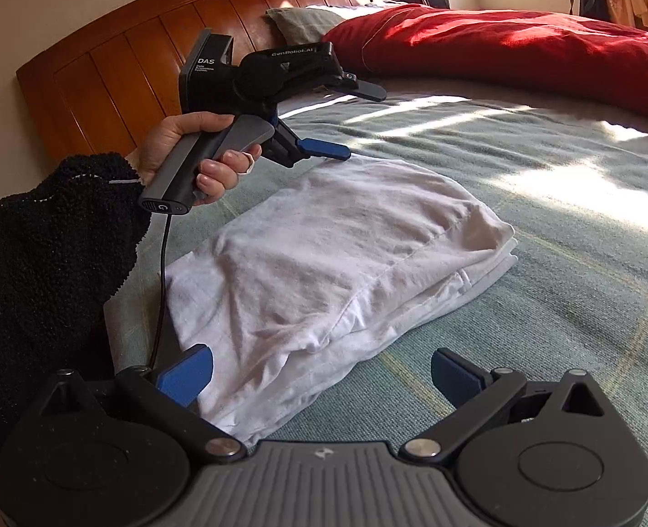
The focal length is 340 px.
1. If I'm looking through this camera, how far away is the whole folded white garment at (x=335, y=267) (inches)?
That's 9.4 in.
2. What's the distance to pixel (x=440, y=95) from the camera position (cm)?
The depth is 59.4 cm.
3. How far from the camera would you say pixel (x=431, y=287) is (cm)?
21.0 cm from the camera.
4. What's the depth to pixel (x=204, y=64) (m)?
0.255 m.
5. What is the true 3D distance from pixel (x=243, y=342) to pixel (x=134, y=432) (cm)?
Close to 15.7 cm.
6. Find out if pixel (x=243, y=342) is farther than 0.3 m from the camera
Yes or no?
no
